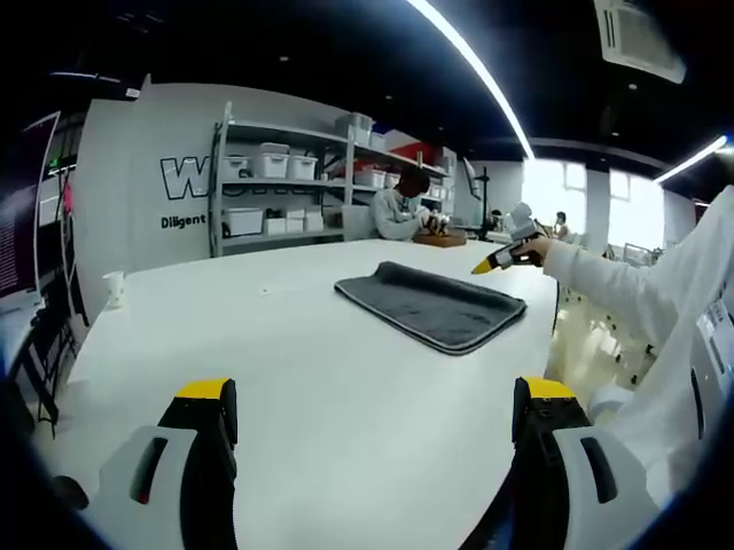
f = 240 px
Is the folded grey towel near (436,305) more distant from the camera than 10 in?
yes
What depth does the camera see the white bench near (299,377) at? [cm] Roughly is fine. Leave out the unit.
27
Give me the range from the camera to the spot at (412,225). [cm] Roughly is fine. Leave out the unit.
158
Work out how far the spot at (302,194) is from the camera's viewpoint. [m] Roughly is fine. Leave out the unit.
3.01
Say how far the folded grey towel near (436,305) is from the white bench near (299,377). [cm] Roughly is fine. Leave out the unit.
32
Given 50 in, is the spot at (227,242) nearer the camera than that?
no
